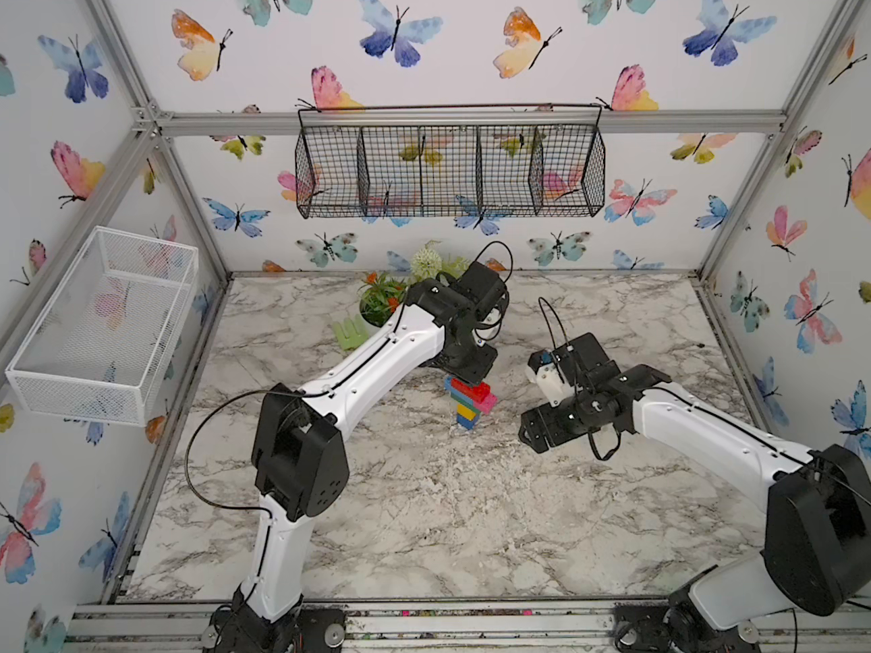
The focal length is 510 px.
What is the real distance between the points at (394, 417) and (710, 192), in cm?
82.1
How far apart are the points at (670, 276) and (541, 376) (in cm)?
60.4
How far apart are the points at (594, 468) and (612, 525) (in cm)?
10.1
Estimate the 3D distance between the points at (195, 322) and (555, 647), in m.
0.974
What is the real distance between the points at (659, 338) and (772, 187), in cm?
38.2
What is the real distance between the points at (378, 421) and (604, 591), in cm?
48.0
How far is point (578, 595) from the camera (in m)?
0.797
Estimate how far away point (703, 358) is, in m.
1.080
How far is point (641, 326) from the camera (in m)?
1.141
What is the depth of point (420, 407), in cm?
100.6
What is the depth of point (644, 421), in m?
0.604
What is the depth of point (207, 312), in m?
1.226
